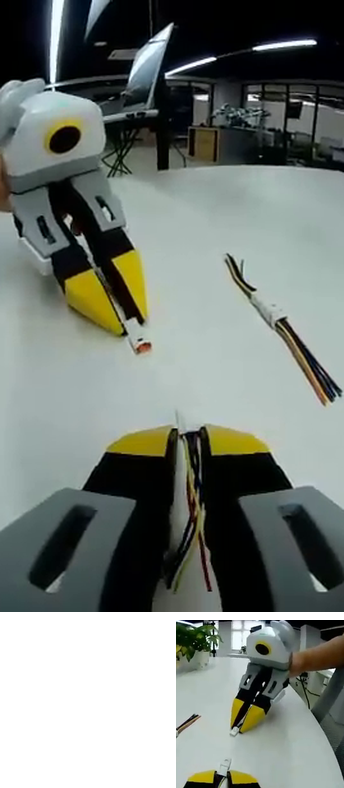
1. depth of the spot at pixel (x=305, y=639)
The range from the camera to the spot at pixel (x=305, y=639) is 404.9 cm.
2. How far off is the potted plant at (x=187, y=640) from whoever took this picture?
The camera sees the potted plant at (x=187, y=640) at a depth of 48.9 cm.
3. Quick one: depth of the small white JST connector at (x=224, y=766)?
The z-distance from the camera to the small white JST connector at (x=224, y=766) is 11.8 cm.
4. Depth to the spot at pixel (x=283, y=690), please.
The spot at pixel (x=283, y=690) appears at a camera distance of 19.6 cm.
5. How far back from the lens is the spot at pixel (x=314, y=676)?
By my estimate, the spot at pixel (x=314, y=676) is 325.1 cm from the camera.
6. Seen from the camera, which is farther off, the spot at pixel (x=313, y=773) or the spot at pixel (x=281, y=741)?
Of the spot at pixel (x=313, y=773) and the spot at pixel (x=281, y=741), the one sitting further away is the spot at pixel (x=281, y=741).
7. What's the camera-distance offset of the spot at pixel (x=220, y=649) beyond the spot at pixel (x=191, y=685)?
The camera's distance to the spot at pixel (x=220, y=649) is greater than its distance to the spot at pixel (x=191, y=685) by 449.6 cm.
8. Estimate the distance that separates the small white JST connector at (x=224, y=766) and the potted plant at (x=187, y=640).
A straight line from the small white JST connector at (x=224, y=766) to the potted plant at (x=187, y=640) would be 66.9 cm long.
